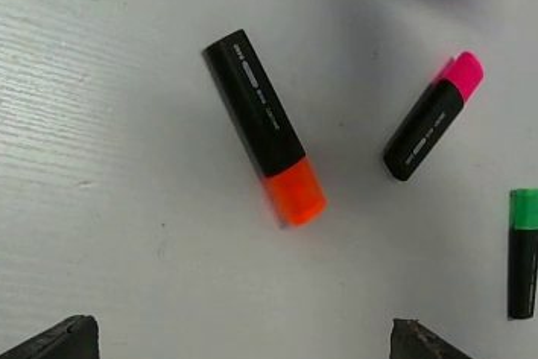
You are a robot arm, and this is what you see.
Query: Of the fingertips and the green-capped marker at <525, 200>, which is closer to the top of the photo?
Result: The green-capped marker at <525, 200>.
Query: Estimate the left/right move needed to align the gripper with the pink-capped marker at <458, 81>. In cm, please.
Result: Right 13.5 cm.
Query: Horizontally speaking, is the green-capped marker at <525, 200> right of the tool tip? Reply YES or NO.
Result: YES.
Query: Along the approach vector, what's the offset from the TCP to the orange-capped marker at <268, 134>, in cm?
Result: 16.8 cm.
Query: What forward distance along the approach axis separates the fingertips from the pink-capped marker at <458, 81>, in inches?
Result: 10.6 in.
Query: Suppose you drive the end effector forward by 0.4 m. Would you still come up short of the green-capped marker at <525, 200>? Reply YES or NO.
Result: NO.
